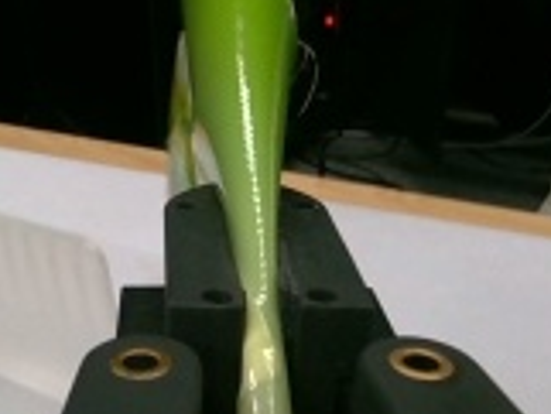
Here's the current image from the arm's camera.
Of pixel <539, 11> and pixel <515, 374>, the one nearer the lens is pixel <515, 374>.
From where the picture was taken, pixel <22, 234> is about 12.8 in away.
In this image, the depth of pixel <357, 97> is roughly 80.9 in.
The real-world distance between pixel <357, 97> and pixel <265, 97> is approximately 78.2 in.
